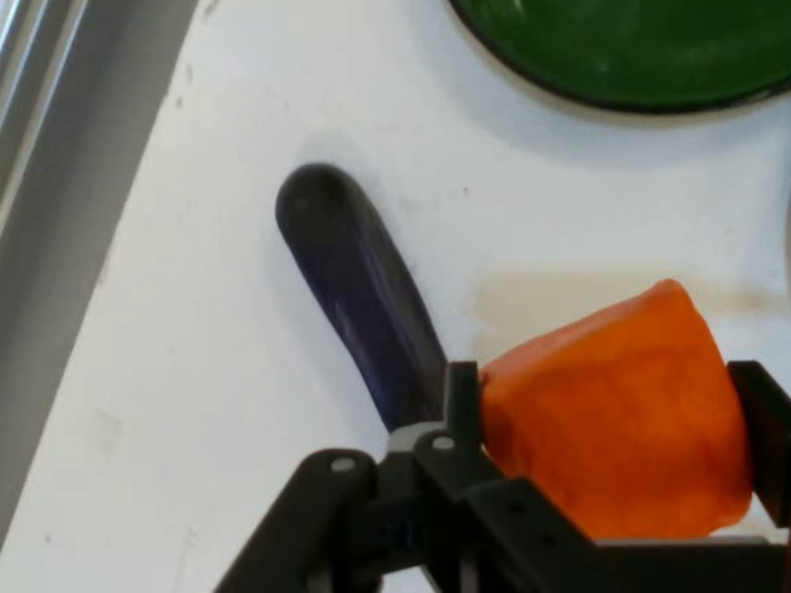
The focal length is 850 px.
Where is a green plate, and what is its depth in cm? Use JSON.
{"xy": [659, 16], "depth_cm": 37.0}
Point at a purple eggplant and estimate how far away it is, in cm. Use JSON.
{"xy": [356, 290], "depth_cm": 37.1}
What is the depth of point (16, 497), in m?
0.520
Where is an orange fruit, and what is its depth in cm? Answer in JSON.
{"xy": [617, 417], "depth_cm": 16.4}
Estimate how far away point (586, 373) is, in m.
0.169
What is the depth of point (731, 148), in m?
0.361
